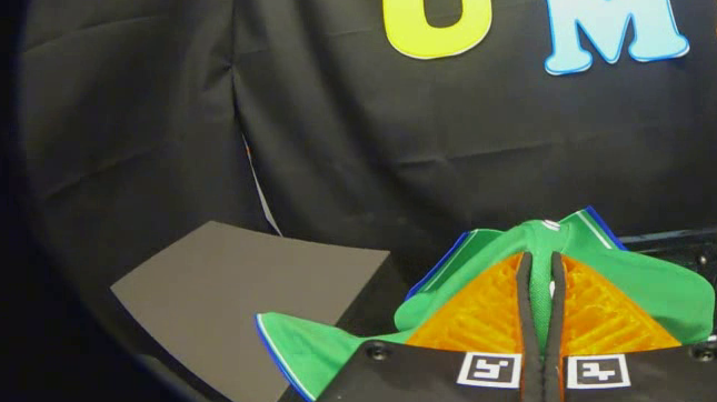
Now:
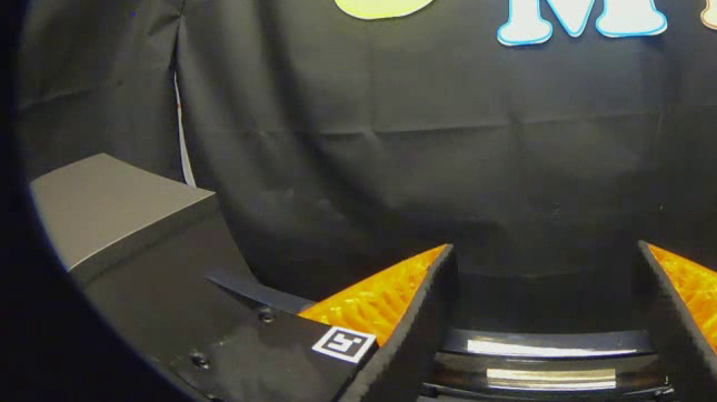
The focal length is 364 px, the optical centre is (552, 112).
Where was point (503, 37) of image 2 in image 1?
[549, 67]
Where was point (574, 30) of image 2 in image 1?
[610, 57]
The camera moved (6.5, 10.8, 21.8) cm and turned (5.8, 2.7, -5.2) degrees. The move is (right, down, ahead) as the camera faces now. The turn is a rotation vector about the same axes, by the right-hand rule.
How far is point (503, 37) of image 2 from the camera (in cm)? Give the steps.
Same point in image 1: (549, 67)
Lens distortion: too large to triangulate
Depth ≈ 67.1 cm
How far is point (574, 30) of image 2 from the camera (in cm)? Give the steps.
Same point in image 1: (610, 57)
Lens distortion: too large to triangulate
Depth ≈ 67.0 cm
